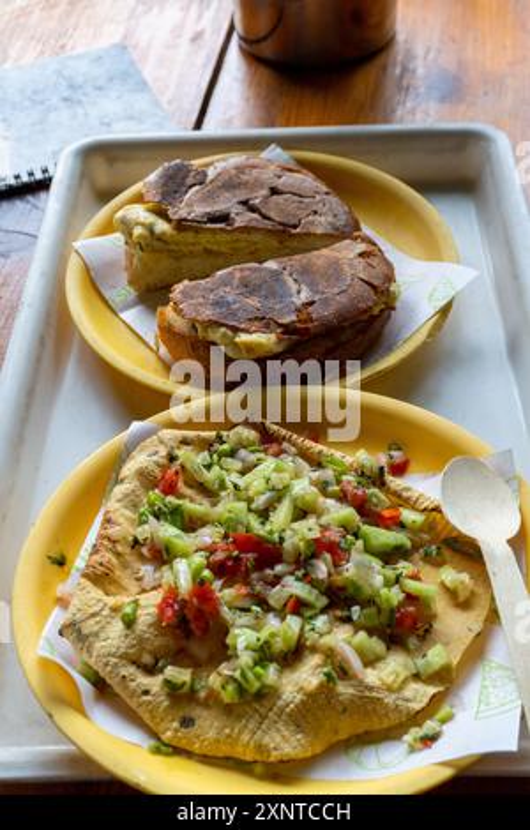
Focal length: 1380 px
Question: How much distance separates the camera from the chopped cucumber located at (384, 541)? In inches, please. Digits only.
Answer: 21.2

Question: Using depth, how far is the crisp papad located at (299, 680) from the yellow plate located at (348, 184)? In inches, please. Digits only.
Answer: 13.1

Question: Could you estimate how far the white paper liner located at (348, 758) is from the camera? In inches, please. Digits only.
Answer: 19.2

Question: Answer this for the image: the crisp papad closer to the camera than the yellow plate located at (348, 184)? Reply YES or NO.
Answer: YES

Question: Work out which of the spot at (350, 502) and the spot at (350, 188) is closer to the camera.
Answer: spot at (350, 502)

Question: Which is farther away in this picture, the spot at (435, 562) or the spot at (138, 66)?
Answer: spot at (138, 66)

